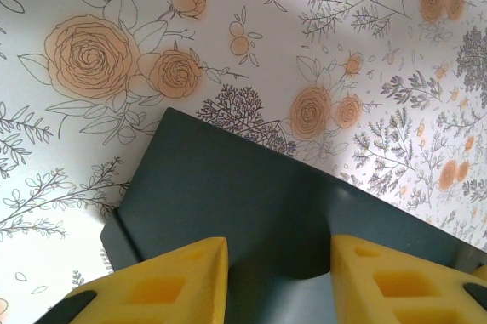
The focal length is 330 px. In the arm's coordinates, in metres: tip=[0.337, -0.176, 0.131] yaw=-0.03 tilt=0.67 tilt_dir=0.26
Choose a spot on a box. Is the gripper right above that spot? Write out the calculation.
Box: at (252, 189)
Where the gripper would land: (278, 251)
Offset right in the picture ≈ 0.003 m
Offset up in the picture ≈ 0.013 m
Picture right, in the arm's axes = (cos(yaw), sin(yaw)) = (cos(-0.03), sin(-0.03)) = (1.000, -0.030)
Picture up, in the arm's axes = (-sin(yaw), cos(yaw)) = (0.030, 1.000)
Move = offset right × picture right + offset up × picture up = 0.003 × (1.000, -0.030) + 0.013 × (0.030, 1.000) = (0.003, 0.013) m
New position = tip + move = (0.337, -0.176) + (0.003, 0.013) = (0.340, -0.163) m
Length of the move = √(0.003² + 0.013²) = 0.013 m
Lined up (within 0.02 m)? 0.013 < 0.02, so yes
